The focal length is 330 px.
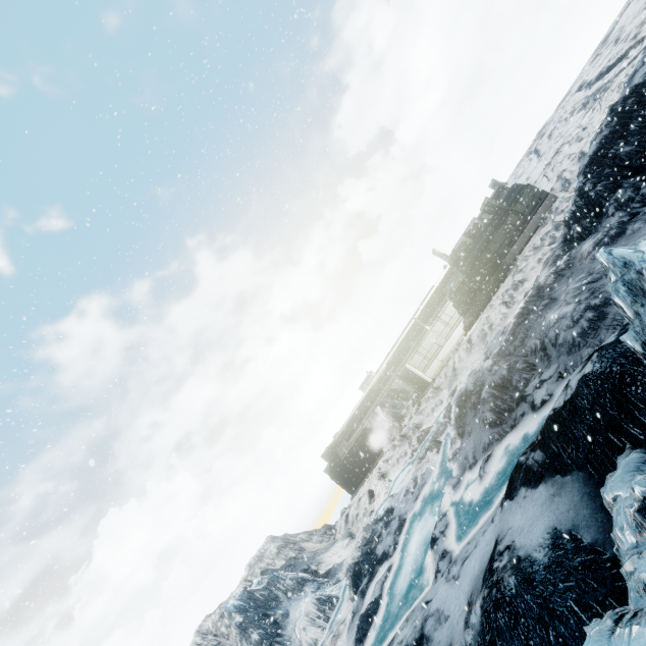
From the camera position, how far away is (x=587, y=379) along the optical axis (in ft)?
23.2

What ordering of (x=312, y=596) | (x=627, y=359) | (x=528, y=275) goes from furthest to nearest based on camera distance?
(x=528, y=275) → (x=312, y=596) → (x=627, y=359)

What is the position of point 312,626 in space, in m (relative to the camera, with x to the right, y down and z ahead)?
(-0.55, 16.78, 18.04)

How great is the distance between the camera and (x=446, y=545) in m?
11.0

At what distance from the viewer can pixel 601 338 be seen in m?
9.66

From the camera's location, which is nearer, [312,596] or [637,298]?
[637,298]

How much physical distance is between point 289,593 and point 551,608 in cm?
2348

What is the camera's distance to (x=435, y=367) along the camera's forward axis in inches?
1168

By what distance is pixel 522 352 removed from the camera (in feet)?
43.1

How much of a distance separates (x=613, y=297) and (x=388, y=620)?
1442 centimetres

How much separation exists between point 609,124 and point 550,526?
1909 cm

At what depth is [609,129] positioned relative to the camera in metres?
15.6

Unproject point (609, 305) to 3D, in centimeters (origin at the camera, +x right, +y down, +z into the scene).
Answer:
(881, -54, 1000)

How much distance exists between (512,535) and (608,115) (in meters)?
20.1

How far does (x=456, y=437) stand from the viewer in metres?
15.4

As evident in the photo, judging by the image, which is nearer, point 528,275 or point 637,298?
point 637,298

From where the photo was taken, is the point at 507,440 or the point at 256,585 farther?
the point at 256,585

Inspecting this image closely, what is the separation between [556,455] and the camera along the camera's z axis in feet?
24.1

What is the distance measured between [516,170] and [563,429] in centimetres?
5599

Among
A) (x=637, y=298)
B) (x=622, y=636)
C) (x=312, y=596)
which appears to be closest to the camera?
(x=637, y=298)

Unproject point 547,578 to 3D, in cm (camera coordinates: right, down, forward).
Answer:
(395, 448, 572)

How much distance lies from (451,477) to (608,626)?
10.7 m

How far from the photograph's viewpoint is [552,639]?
511 centimetres
